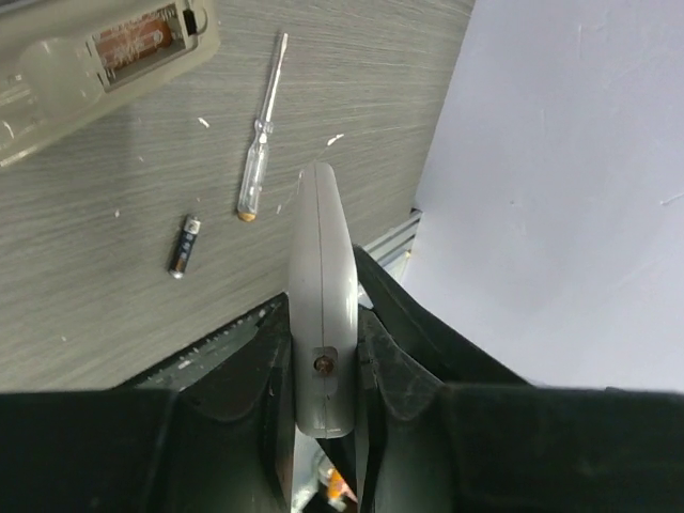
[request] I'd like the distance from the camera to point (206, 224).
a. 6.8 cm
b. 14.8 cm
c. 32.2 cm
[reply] c
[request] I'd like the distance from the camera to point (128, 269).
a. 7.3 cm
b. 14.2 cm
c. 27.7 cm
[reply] c
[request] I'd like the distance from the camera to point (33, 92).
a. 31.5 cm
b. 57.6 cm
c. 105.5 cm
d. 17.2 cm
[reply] d
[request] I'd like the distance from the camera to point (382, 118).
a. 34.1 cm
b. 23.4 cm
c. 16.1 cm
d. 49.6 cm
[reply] d
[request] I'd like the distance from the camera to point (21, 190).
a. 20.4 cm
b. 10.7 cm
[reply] a
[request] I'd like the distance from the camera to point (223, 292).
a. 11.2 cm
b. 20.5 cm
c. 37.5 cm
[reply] c
